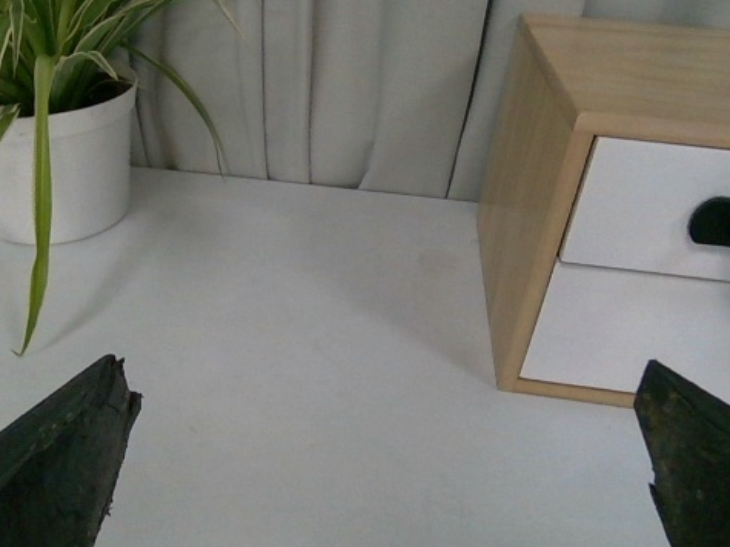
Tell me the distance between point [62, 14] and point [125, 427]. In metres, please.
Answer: 0.46
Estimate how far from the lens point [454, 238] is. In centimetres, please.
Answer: 64
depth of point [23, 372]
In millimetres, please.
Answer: 423
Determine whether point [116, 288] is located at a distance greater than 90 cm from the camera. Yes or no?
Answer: No
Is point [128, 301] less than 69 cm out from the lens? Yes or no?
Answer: Yes
